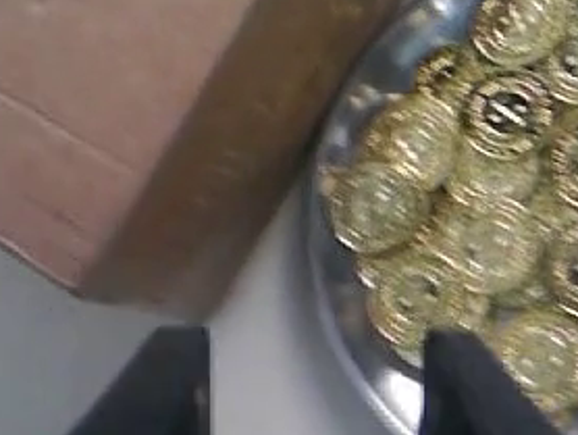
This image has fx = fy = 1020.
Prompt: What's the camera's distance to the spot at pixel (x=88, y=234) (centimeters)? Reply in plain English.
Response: That's 29.4 cm.

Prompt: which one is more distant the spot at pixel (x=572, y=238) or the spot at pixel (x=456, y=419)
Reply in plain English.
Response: It's the spot at pixel (x=572, y=238).

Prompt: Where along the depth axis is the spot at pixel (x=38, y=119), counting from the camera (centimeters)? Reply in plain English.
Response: The spot at pixel (x=38, y=119) sits about 30.6 cm away.

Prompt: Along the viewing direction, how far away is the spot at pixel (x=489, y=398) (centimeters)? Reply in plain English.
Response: 10.0 cm, roughly.

